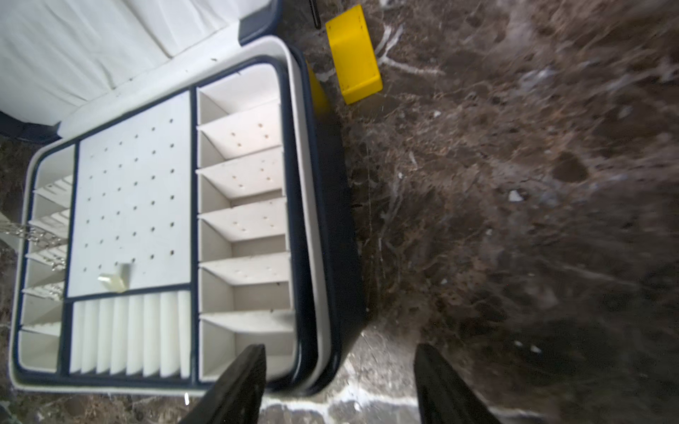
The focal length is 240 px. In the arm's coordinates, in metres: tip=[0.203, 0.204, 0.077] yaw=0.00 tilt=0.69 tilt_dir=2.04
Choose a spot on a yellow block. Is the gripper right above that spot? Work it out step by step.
Yellow block: pixel (354, 59)
Where the gripper would land: (337, 353)
Gap right in the picture ≈ -0.007 m (measured parallel to the ground, though from here the point appears right of the landing spot)
Gap up in the picture ≈ 0.165 m
Picture right, in the arm's axes = (cos(yaw), sin(yaw)) = (cos(0.00), sin(0.00)) = (1.000, 0.000)
Picture up, in the arm's axes = (-sin(yaw), cos(yaw)) = (0.000, 1.000)
Move = gap right × picture right + gap up × picture up = -0.007 × (1.000, 0.000) + 0.165 × (0.000, 1.000) = (-0.007, 0.165) m
Target = tip + move = (0.203, 0.204) + (-0.007, 0.165) = (0.196, 0.369) m
Distance to move = √((-0.007)² + 0.165²) = 0.165 m
Lined up (within 0.02 m)? 0.165 ≥ 0.02, so no
